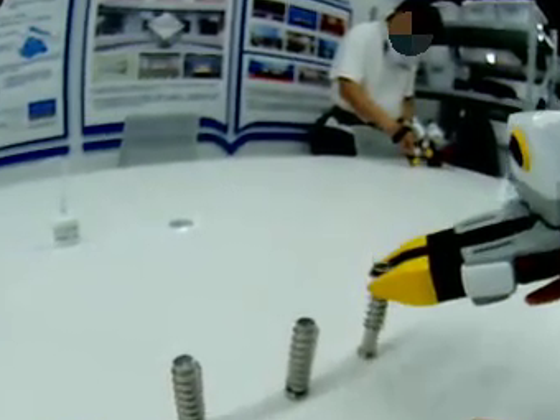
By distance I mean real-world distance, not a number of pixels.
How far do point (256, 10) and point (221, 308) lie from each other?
2401 millimetres

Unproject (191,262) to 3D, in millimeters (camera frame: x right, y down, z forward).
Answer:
(-102, 59, 390)

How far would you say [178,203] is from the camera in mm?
625

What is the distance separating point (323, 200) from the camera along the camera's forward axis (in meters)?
0.703

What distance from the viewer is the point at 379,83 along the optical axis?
58.40 inches

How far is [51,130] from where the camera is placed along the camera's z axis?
1.727m

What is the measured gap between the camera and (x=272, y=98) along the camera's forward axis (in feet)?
8.094

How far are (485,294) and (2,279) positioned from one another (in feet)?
1.554

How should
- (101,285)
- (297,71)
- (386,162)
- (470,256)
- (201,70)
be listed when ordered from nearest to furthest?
(470,256), (101,285), (386,162), (201,70), (297,71)

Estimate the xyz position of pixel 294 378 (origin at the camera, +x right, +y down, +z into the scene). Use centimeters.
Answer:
(0.9, 10.5, 20.1)

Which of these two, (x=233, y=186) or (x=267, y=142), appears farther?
(x=267, y=142)

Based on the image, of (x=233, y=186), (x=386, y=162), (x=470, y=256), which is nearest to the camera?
(x=470, y=256)

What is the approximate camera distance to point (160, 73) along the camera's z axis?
1.993 m

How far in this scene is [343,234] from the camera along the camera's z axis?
0.512m

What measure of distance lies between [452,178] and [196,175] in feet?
3.082

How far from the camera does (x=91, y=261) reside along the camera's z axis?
1.241ft

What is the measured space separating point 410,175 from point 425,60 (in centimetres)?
189.6

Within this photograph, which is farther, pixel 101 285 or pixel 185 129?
pixel 185 129

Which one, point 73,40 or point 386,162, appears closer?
point 386,162

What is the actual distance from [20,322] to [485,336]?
0.442 metres

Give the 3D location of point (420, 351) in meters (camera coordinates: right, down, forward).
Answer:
(0.119, 0.114, 0.256)

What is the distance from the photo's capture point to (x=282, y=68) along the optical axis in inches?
95.59

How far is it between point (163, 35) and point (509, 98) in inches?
88.92
